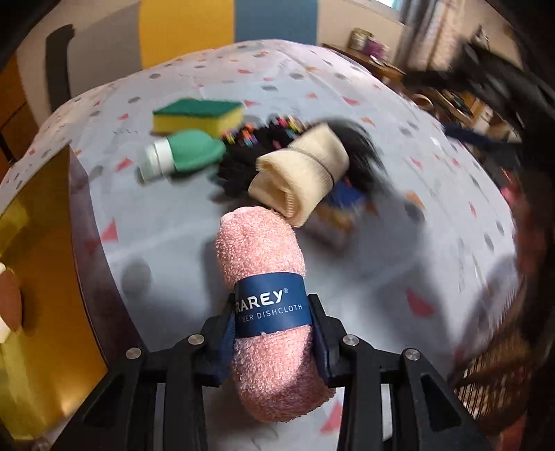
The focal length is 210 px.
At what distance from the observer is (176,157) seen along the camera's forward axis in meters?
0.175

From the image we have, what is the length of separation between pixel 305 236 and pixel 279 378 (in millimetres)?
119

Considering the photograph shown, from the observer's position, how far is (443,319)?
0.478 feet

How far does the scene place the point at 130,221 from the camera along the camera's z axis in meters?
0.162

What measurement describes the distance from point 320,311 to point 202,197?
5.59 inches

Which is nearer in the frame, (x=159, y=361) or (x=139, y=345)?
(x=159, y=361)

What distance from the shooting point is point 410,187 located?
0.230m

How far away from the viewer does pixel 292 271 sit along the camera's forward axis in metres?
0.109

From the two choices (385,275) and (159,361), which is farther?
(385,275)

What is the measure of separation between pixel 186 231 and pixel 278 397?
138 mm

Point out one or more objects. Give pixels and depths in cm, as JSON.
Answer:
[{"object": "pink dishcloth roll", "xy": [267, 305], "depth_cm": 9.3}]

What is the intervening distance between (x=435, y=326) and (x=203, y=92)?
47.8 cm

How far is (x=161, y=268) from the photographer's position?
0.477 feet

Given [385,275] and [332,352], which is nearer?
[332,352]

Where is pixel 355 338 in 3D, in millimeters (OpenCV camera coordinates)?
(33, 39, 75)

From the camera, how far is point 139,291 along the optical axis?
134 mm

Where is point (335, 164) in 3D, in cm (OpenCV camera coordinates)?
(5.3, -6.5, 16.6)

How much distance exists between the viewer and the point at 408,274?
0.546 feet
